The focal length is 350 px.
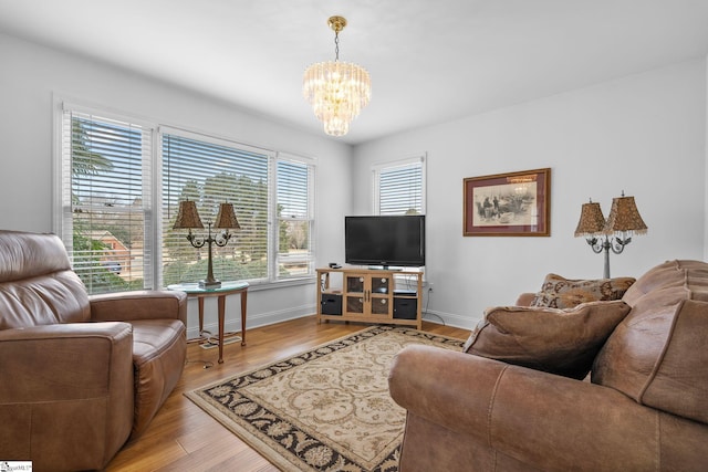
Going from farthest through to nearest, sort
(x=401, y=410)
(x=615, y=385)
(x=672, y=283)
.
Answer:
1. (x=401, y=410)
2. (x=672, y=283)
3. (x=615, y=385)

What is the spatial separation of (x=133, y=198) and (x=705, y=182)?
4729mm

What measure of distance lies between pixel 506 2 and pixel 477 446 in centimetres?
237

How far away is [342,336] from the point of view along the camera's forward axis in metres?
3.65

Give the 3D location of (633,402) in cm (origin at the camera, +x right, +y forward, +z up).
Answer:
(67, 83, -40)

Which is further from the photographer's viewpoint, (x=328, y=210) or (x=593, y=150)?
(x=328, y=210)

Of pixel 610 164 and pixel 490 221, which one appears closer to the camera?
pixel 610 164

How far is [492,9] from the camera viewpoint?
7.06 ft

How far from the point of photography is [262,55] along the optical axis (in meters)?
2.72

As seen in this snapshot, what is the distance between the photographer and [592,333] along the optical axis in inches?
40.4

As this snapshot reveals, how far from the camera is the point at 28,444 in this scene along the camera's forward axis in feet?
4.77

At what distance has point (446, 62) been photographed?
281 centimetres

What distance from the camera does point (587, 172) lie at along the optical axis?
3260 millimetres

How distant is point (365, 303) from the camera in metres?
4.13

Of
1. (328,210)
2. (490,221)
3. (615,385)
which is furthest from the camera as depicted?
(328,210)

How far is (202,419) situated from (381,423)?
1.03 meters

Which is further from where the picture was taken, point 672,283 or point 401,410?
point 401,410

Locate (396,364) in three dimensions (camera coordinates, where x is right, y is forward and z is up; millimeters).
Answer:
(143, 1161, -431)

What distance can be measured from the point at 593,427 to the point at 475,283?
3.30 m

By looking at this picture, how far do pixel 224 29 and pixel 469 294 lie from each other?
3509 mm

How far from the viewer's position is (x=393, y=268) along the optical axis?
14.8ft

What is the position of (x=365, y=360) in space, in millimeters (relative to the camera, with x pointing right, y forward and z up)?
(98, 2930, -1060)

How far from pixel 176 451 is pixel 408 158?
153 inches
